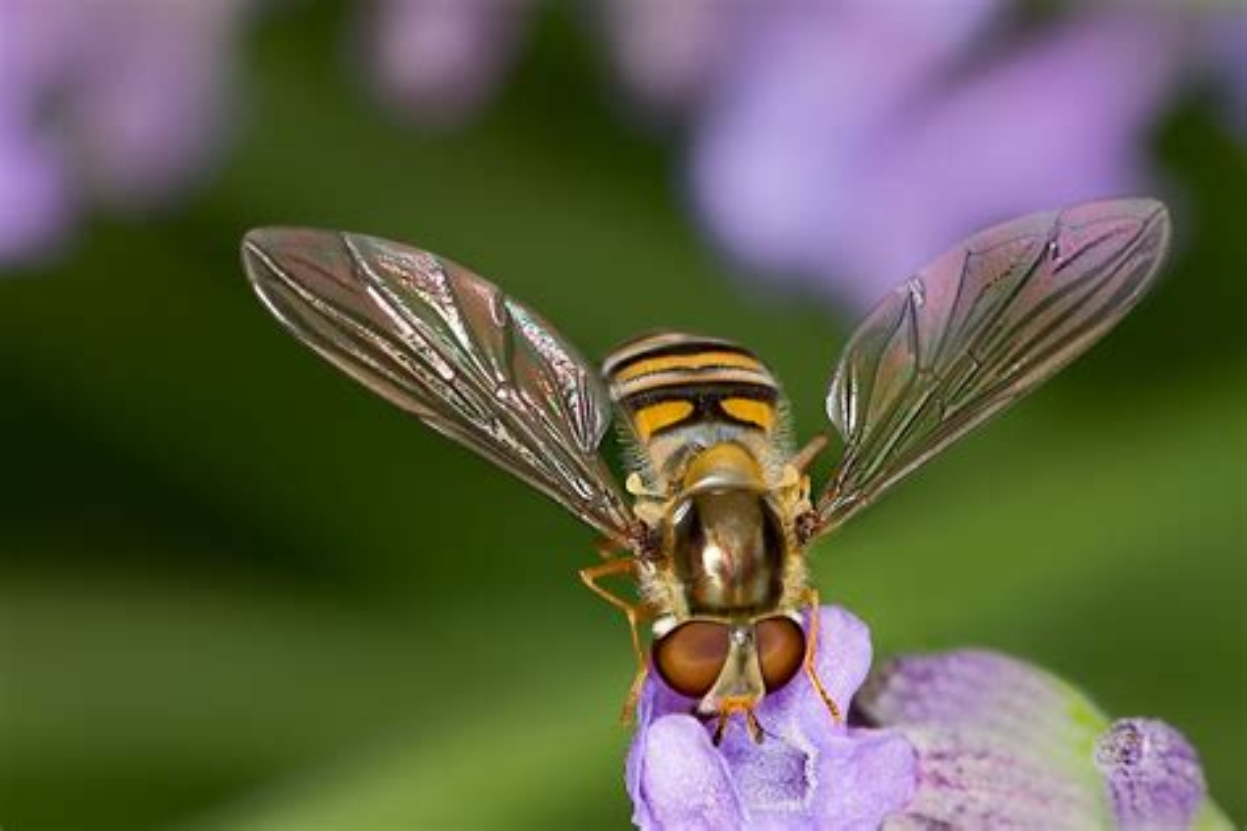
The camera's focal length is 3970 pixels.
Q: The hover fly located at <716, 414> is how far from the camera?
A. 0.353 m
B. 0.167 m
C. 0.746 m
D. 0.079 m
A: D
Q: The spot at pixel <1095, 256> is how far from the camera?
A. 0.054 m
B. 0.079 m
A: B
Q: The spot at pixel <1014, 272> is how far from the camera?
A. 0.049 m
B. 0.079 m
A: B
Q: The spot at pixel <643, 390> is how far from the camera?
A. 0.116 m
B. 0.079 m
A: B
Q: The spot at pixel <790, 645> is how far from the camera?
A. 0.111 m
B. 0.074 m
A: B
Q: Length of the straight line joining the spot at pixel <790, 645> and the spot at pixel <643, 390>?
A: 0.008 m
